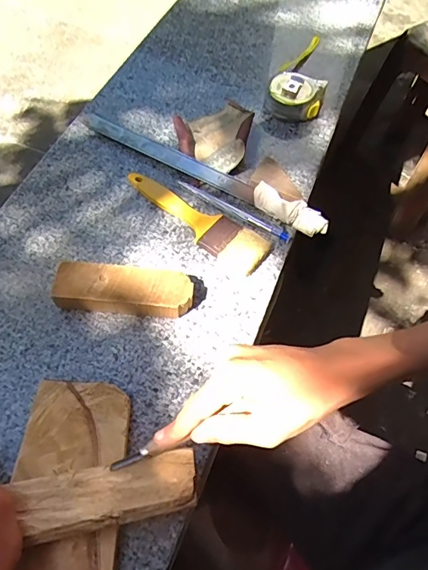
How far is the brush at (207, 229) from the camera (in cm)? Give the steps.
Edges: (127, 177), (270, 252)
Physical span across the line of sight ≈ 17.3 cm
Apparent span = √((270 − 127)² + (252 − 177)²) = 161 px
Focal length ≈ 440 px
Depth = focal length × physical span ÷ apparent span = 440 × 17.3 ÷ 161 = 47.3 cm
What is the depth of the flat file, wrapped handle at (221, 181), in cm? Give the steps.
Edges: (92, 113), (328, 229)
Physical span across the line of sight ≈ 30.1 cm
Apparent span = √((328 − 92)² + (229 − 113)²) = 263 px
Depth = focal length × physical span ÷ apparent span = 440 × 30.1 ÷ 263 = 50.4 cm
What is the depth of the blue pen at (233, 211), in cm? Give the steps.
Edges: (180, 185), (290, 238)
Physical span across the line of sight ≈ 13.5 cm
Apparent span = √((290 − 180)² + (238 − 185)²) = 122 px
Depth = focal length × physical span ÷ apparent span = 440 × 13.5 ÷ 122 = 48.7 cm
